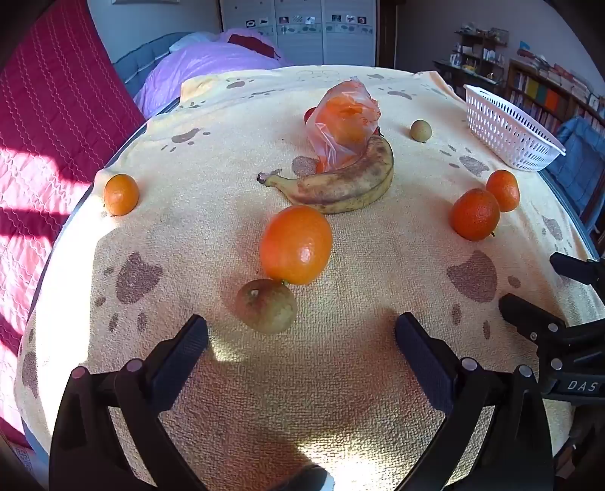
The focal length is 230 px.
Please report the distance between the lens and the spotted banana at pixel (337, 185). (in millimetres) 146 millimetres
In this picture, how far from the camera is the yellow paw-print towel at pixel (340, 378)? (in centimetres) 9.5 centimetres
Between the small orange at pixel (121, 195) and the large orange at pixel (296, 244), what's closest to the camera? the large orange
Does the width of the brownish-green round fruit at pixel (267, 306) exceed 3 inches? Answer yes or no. no
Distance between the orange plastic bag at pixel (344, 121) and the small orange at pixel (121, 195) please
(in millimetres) 204 millimetres
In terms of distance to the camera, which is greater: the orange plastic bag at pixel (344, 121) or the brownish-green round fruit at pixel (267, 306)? the orange plastic bag
